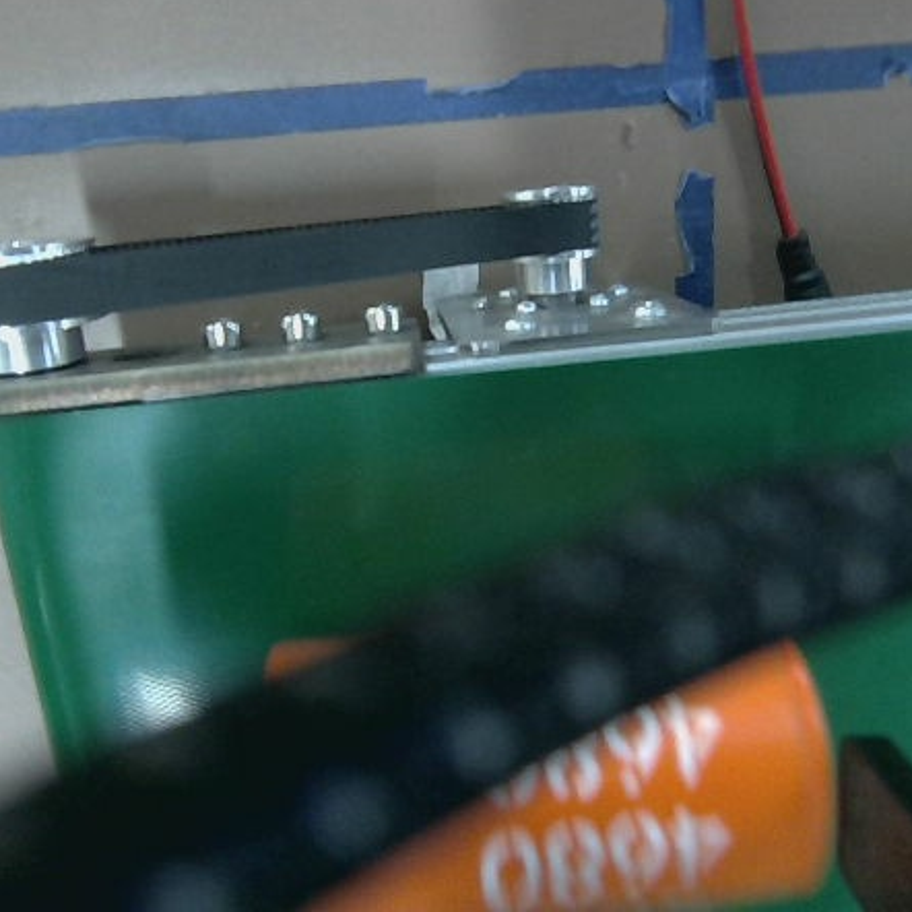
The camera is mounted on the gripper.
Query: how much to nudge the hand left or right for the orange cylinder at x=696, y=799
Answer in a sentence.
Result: The lateral move that lines the hand up with the orange cylinder at x=696, y=799 is 21 mm to the right.
